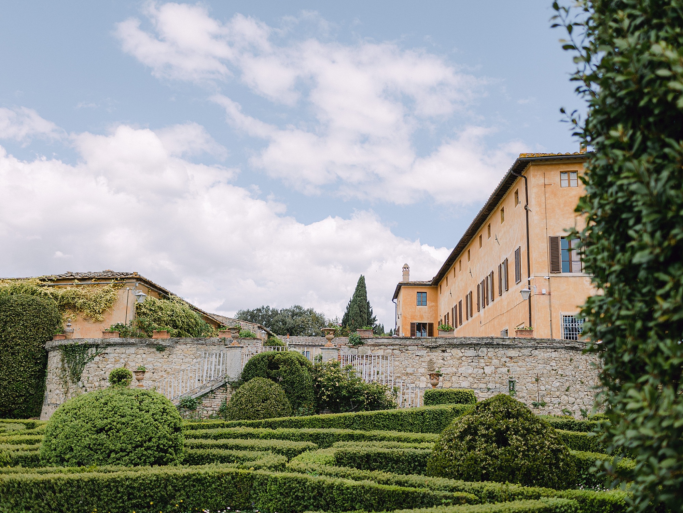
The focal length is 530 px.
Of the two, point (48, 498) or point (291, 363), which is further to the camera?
point (291, 363)

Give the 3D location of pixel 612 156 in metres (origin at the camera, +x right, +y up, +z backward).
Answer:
(1.59, 0.59, -3.14)

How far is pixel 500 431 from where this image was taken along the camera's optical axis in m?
6.54

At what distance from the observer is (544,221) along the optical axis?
20.5 m

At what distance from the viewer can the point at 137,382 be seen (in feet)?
58.4

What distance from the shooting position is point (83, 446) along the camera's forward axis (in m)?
7.49

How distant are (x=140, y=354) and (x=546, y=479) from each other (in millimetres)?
15035

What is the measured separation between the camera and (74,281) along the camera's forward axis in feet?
78.6

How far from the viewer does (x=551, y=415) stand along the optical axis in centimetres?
1583

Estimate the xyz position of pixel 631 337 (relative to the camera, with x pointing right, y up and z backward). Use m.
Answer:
(1.62, -0.45, -2.99)

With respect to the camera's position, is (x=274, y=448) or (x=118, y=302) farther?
(x=118, y=302)

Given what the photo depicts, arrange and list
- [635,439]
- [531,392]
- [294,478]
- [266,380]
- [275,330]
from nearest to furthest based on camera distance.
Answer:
[635,439] < [294,478] < [266,380] < [531,392] < [275,330]

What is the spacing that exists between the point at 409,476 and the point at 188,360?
42.8 ft

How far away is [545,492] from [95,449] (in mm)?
5910

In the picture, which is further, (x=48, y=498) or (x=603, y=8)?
(x=48, y=498)

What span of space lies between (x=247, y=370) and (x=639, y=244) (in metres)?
13.2

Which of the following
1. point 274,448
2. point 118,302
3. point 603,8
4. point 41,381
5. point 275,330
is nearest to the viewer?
point 603,8

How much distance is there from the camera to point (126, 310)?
23578 mm

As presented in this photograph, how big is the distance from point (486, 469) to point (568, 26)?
4856mm

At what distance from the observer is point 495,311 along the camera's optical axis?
25.2m

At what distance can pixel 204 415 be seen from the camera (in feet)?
50.8

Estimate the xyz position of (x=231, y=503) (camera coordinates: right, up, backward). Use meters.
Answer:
(-1.38, -3.09, -6.70)

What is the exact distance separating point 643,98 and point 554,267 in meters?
18.5
